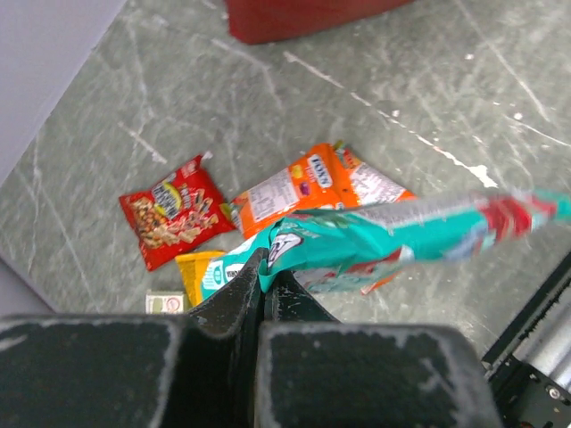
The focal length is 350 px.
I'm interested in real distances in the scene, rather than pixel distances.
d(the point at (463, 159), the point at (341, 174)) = 15.3 cm.
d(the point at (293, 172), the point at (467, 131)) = 22.0 cm.
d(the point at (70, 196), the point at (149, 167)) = 14.3 cm.
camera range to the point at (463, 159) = 42.4 cm.
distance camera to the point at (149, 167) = 51.3 cm.
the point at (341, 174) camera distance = 41.6 cm.
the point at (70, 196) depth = 53.8 cm.
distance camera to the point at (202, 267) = 46.1 cm.
